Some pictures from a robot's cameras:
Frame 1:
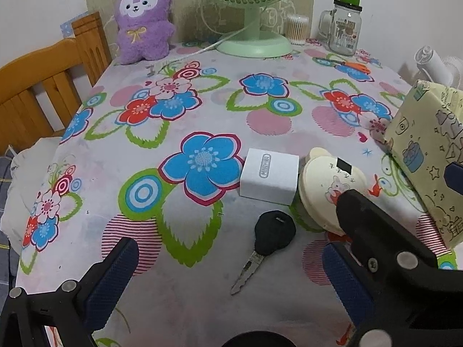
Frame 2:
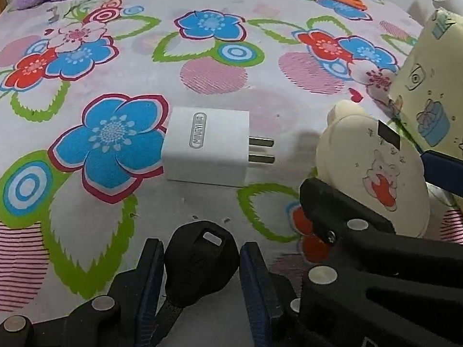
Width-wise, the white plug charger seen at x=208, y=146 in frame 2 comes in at 0.044 m.
